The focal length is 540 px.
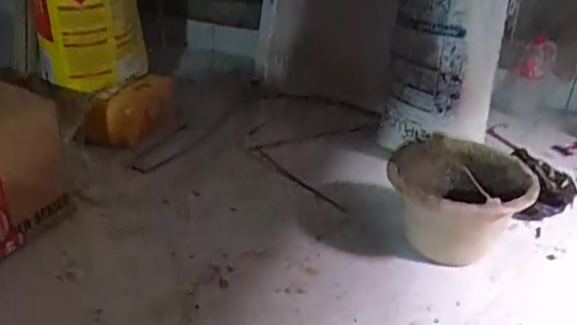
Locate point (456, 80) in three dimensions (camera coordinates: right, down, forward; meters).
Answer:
(0.374, -0.182, 1.211)

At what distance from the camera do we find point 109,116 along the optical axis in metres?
1.602

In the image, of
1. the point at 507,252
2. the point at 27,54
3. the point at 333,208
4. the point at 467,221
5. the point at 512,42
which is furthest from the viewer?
the point at 27,54

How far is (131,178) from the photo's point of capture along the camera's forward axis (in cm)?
121.8

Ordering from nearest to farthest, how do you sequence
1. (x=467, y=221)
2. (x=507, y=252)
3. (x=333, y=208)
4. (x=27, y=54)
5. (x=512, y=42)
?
(x=467, y=221) → (x=507, y=252) → (x=333, y=208) → (x=512, y=42) → (x=27, y=54)

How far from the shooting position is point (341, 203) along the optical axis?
1.232m

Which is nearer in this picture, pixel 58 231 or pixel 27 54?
pixel 58 231

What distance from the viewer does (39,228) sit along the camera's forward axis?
1041 millimetres

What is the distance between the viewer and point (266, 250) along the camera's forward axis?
1.043 meters

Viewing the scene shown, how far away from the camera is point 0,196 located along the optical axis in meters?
0.962

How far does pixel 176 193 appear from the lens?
1155 millimetres

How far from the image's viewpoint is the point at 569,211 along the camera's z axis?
3.862 ft

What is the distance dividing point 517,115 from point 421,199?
78.6cm

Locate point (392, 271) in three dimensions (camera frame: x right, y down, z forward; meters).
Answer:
(0.190, 0.199, 0.992)

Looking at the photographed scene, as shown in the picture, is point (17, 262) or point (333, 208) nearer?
point (17, 262)

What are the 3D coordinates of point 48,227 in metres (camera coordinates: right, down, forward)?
(-0.459, 0.124, 1.040)

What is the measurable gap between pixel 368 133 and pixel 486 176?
2.010 ft

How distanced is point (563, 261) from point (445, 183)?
26.7cm

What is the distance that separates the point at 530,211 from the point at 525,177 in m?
0.199

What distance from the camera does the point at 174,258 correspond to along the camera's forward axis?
104.6cm

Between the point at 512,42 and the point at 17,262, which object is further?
the point at 512,42

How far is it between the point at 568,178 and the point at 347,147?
594 millimetres

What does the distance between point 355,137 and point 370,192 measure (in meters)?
0.398
